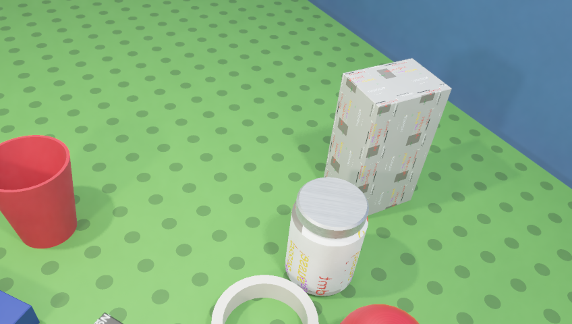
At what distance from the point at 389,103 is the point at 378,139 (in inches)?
1.65

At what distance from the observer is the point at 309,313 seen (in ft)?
1.419

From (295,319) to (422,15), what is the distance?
1.872 ft

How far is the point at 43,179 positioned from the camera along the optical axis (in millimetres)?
503

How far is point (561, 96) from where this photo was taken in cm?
63.8

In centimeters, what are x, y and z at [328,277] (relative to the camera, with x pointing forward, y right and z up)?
(44.7, 3.9, -10.8)

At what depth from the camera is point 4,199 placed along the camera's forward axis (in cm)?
42.6

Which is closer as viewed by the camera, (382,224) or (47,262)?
(47,262)

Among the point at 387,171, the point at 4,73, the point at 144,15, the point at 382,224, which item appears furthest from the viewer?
the point at 144,15

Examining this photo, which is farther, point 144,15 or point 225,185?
point 144,15

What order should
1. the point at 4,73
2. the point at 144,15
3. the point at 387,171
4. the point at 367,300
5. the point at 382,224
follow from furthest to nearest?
the point at 144,15 > the point at 4,73 > the point at 382,224 > the point at 387,171 > the point at 367,300

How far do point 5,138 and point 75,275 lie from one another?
251 mm

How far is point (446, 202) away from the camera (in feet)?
1.931

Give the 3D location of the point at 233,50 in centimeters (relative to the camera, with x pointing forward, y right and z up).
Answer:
(82.5, -9.0, 19.3)

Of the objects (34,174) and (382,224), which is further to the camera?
(382,224)

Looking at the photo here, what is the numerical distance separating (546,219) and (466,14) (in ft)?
1.088

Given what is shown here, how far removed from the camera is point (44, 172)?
49.9cm

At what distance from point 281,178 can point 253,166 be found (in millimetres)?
40

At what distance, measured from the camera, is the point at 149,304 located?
1.485ft

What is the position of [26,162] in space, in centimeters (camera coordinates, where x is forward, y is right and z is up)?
(48.7, -26.4, 0.0)

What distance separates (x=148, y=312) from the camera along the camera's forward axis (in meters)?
0.446

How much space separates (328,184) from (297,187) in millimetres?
144

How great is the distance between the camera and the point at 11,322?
15.69 inches
